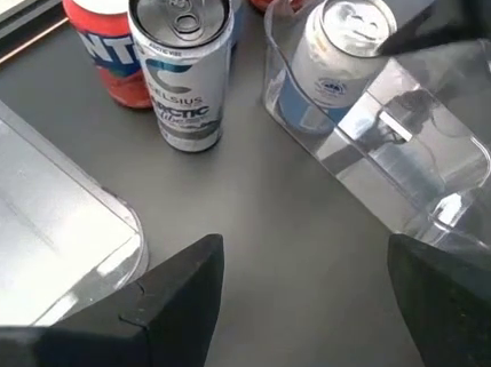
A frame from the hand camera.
A lid slides in horizontally and hides the red can at (100, 41) only after hiding the tall silver can at (179, 57). From which side of the image does it enter: left or right?
right
Poking the tall silver can at (179, 57) so it drifts away from the red can at (100, 41): left or right side, as the camera sees it?
left
